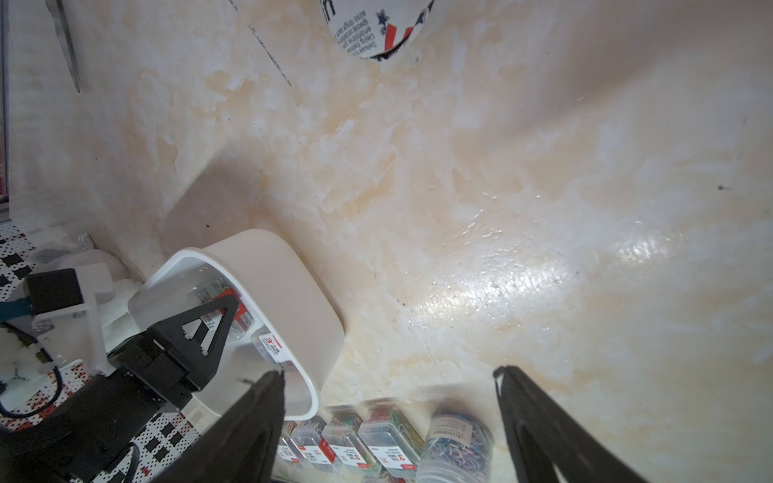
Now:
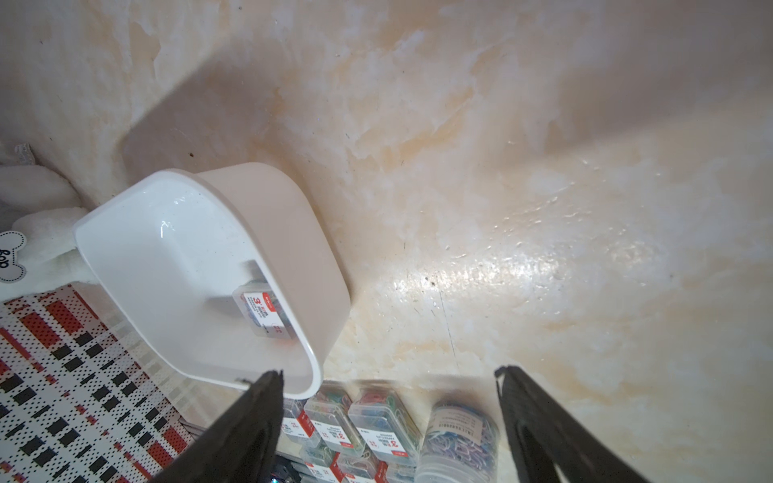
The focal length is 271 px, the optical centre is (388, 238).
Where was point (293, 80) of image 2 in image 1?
[272, 163]
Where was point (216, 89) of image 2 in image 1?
[220, 176]
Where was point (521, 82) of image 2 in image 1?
[426, 144]
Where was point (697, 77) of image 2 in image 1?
[540, 125]
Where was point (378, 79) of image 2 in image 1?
[329, 155]
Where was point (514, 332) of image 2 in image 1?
[476, 337]
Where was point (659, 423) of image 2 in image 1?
[617, 405]
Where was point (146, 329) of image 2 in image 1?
hidden
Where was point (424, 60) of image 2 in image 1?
[358, 138]
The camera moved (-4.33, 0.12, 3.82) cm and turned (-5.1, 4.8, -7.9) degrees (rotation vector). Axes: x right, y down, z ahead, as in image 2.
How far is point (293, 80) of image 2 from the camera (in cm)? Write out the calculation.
Match in image 1: (272, 163)
Lens distortion: small, but non-square pixels can throw off triangulation
Depth by eye ≈ 16.7 cm
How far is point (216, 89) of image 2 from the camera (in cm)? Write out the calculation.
Match in image 1: (220, 176)
Lens distortion: small, but non-square pixels can throw off triangulation
Depth by eye ≈ 19.4 cm
